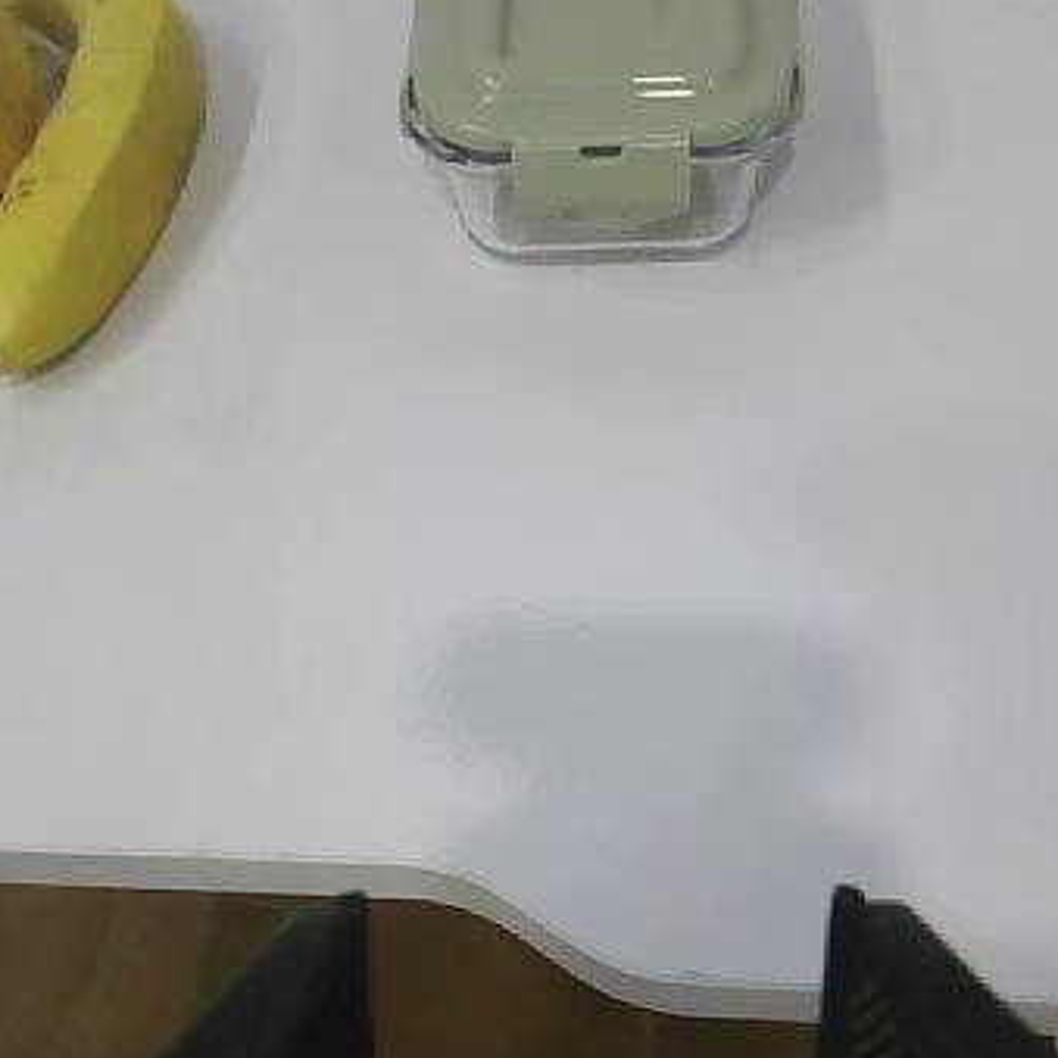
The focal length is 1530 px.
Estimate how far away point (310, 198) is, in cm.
46.7
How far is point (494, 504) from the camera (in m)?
0.398
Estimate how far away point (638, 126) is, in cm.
39.0
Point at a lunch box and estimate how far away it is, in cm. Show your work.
Location: (603, 113)
Endpoints: (404, 127), (797, 127)
Size in pixels = 797 - 404 = 393 px
True size ~ 10.3 cm
Depth = focal length * true size / size in pixels = 1530 * 10.3 / 393 = 40.1 cm
